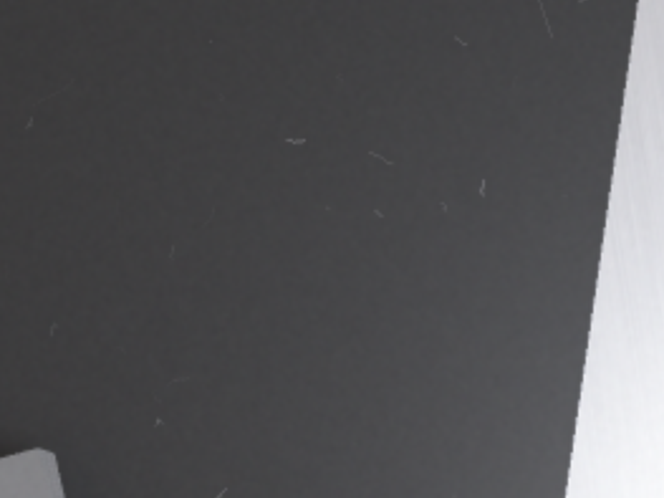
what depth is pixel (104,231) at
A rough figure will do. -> 44 centimeters
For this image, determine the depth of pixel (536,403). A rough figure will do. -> 44 centimeters
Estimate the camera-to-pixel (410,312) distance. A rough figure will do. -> 44 centimeters
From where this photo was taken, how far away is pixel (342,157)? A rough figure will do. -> 45 centimeters
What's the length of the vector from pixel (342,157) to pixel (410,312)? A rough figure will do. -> 6 centimeters
